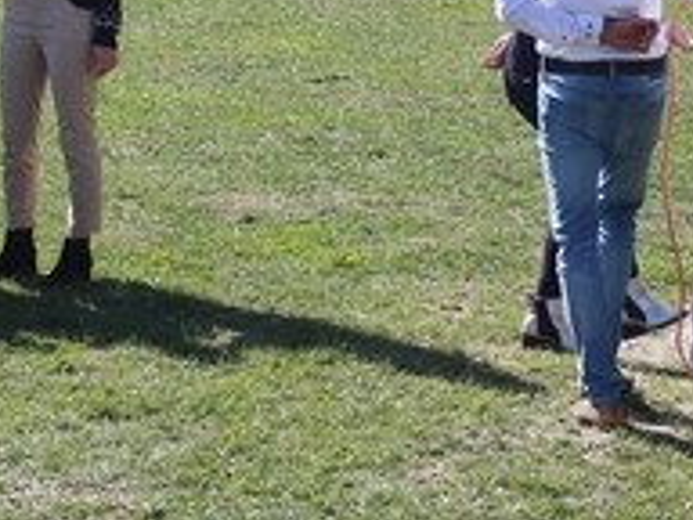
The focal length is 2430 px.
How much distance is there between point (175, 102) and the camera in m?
13.8

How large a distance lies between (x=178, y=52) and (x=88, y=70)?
6635mm

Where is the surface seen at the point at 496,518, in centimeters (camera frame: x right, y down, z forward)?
(41, 70, 660)

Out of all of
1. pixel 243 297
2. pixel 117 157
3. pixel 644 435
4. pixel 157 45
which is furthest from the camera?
pixel 157 45

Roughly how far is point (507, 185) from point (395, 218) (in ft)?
3.01

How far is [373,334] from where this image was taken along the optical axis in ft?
28.5

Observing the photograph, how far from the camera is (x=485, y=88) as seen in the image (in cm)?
1430

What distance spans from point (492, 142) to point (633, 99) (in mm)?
5202

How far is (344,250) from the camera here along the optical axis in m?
10.0

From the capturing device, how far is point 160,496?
6.81m

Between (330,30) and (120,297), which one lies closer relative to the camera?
(120,297)

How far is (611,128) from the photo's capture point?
733cm

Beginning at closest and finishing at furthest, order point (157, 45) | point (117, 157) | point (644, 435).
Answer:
point (644, 435) < point (117, 157) < point (157, 45)

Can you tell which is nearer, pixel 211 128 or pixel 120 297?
pixel 120 297

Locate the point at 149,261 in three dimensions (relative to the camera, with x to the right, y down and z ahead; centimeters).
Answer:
(-79, 1, 984)

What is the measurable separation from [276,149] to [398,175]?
88 centimetres

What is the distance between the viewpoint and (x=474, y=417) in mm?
7596

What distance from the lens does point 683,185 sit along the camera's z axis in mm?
11496

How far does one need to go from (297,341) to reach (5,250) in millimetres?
1526

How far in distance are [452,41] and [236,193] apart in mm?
5353

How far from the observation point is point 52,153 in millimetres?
12131

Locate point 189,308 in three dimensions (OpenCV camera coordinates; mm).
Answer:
(-580, 180, 9071)

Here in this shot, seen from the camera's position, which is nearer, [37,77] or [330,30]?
[37,77]
